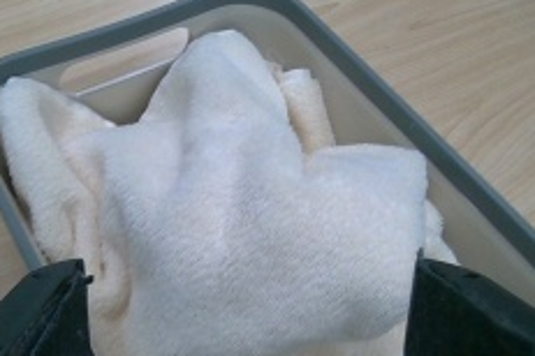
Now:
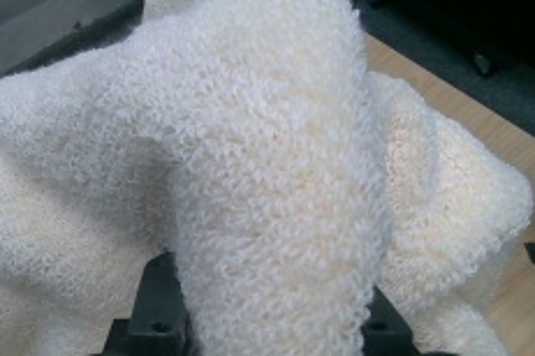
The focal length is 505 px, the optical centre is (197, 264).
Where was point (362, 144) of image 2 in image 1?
moved
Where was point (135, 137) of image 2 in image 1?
moved
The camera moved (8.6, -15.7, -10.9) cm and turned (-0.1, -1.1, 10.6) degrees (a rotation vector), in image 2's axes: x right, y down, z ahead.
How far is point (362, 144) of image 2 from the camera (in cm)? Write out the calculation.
Same point in image 1: it moved, so can't triangulate
Estimated depth ≈ 8.3 cm
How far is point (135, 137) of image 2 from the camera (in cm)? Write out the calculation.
Same point in image 1: it moved, so can't triangulate
Estimated depth ≈ 8.8 cm
